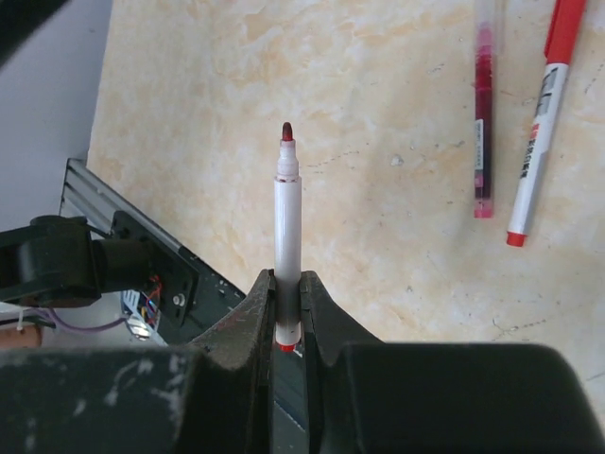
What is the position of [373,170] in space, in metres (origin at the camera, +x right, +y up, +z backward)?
(0.053, 0.044, -0.273)

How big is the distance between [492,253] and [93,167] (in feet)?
1.909

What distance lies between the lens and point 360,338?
3.34 inches

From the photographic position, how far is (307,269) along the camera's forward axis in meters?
0.312

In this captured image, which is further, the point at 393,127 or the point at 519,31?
the point at 393,127

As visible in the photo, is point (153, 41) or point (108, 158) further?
point (108, 158)

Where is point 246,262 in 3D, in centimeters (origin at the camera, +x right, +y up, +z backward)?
(-5.4, -3.1, -36.0)

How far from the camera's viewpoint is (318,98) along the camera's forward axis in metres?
0.304

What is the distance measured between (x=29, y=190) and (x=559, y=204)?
28.44 inches

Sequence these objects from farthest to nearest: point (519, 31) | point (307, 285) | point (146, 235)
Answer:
point (146, 235) > point (519, 31) > point (307, 285)

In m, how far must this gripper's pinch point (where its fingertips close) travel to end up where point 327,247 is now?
0.153

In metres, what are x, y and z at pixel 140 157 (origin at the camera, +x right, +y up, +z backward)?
(-0.213, 0.096, -0.486)

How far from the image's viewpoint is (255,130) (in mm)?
349

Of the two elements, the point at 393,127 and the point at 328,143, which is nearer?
the point at 393,127

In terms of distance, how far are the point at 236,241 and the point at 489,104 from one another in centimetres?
24.6

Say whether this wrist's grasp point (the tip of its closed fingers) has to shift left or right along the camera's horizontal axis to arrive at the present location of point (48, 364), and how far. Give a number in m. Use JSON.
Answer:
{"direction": "left", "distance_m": 0.020}

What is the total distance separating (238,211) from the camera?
1.200 feet

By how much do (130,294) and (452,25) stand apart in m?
0.472

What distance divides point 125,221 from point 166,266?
11.2 centimetres

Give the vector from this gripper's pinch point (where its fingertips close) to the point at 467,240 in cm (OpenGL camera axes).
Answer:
(10.8, 1.3, -8.3)

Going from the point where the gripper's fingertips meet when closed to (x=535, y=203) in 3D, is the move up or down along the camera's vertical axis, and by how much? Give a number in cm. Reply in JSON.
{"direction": "up", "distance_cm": 3.5}

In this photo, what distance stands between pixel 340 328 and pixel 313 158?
0.760 feet

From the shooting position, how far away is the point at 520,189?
0.205m

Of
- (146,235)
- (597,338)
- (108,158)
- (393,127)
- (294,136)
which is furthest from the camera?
(108,158)

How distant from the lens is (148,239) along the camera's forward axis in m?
0.454

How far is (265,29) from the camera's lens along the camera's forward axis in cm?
34.1

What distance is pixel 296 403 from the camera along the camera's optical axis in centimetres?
31.6
